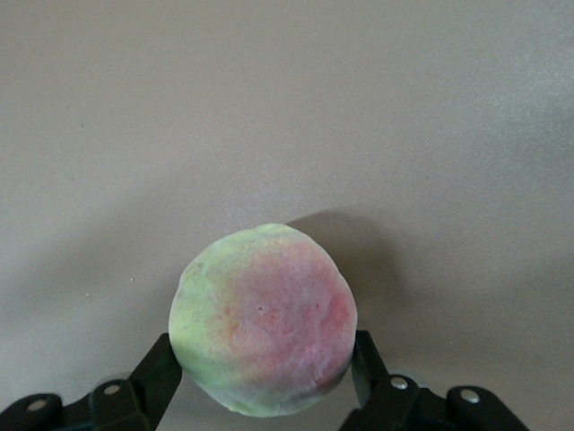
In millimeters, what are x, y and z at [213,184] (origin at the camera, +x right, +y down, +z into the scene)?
(-43, -19, 200)

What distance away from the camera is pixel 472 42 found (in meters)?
0.147

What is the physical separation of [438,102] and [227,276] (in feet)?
0.387

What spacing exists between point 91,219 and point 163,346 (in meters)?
0.145

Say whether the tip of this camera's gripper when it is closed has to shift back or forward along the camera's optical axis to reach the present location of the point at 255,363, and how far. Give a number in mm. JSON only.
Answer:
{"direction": "back", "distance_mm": 45}

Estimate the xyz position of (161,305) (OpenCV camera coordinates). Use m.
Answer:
(-0.082, 0.057, 0.223)

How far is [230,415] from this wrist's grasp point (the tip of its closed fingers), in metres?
0.082

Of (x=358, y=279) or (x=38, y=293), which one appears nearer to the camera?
(x=358, y=279)

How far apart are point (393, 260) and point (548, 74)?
9.9 cm

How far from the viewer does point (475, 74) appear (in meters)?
0.148

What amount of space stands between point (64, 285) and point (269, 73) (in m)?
0.217

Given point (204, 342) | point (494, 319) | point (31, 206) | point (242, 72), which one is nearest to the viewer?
point (204, 342)

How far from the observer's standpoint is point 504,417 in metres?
0.092

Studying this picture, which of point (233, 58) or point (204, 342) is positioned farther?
point (233, 58)

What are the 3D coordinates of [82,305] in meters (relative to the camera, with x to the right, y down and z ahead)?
(-0.152, 0.065, 0.252)

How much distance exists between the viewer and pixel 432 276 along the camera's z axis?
0.160 metres

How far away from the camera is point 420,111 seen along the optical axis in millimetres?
157

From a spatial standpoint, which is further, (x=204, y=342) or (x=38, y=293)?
(x=38, y=293)

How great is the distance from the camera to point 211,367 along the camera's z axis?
121 millimetres

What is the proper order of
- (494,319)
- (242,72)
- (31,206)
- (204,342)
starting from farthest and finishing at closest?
(31,206) > (242,72) > (494,319) > (204,342)

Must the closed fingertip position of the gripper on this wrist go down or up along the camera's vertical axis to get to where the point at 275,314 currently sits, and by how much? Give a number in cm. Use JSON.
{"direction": "up", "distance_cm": 2.6}

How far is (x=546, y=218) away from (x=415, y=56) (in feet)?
0.293

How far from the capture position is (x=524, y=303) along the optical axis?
0.146 m

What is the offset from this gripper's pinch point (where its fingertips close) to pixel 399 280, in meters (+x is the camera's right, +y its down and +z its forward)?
(0.063, -0.029, 0.002)

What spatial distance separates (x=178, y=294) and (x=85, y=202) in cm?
15.5

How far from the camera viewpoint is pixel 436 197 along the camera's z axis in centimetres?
15.7

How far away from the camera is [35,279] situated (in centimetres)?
27.2
